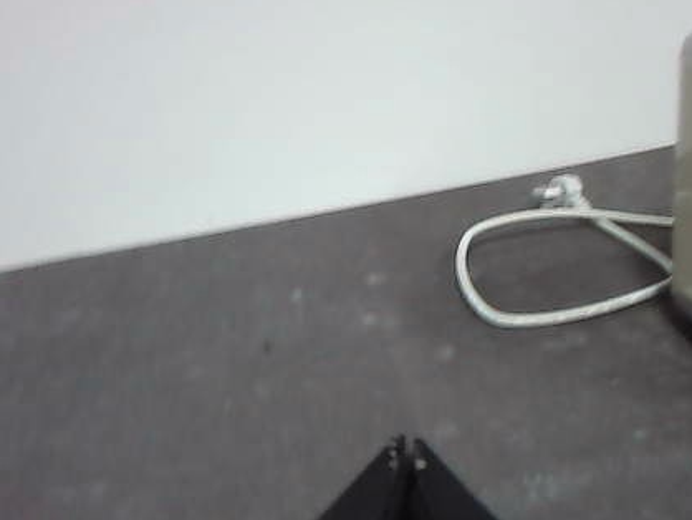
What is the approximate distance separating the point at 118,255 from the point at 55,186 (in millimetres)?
86

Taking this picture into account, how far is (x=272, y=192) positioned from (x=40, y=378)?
32.1cm

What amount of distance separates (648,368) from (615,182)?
360 millimetres

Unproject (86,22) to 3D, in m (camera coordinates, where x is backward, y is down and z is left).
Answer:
(-0.711, -0.210, 0.229)

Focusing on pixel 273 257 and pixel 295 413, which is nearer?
pixel 295 413

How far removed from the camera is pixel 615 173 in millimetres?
779

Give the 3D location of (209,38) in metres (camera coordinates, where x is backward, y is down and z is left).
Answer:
(-0.730, -0.205, 0.126)

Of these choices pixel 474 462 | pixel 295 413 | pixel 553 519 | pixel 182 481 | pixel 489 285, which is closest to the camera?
pixel 553 519

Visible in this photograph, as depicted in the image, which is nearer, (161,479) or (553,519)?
(553,519)

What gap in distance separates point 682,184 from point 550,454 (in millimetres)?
182

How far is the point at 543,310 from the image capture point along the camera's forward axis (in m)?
0.524

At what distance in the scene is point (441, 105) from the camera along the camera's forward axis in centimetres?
78.8

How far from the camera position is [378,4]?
2.433ft

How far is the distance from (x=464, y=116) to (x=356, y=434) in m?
0.465

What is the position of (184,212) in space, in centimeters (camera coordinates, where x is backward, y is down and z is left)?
(-78.8, -4.7, 16.4)

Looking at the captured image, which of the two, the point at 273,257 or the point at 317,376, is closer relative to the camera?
the point at 317,376

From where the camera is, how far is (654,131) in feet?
2.751

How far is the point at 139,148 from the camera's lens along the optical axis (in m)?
0.757

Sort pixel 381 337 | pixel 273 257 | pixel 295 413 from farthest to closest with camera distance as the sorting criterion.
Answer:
1. pixel 273 257
2. pixel 381 337
3. pixel 295 413

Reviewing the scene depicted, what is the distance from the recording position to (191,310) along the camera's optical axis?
617 mm

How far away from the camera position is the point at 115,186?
2.518 feet

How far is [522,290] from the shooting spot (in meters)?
0.559

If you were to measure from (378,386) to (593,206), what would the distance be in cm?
34.2
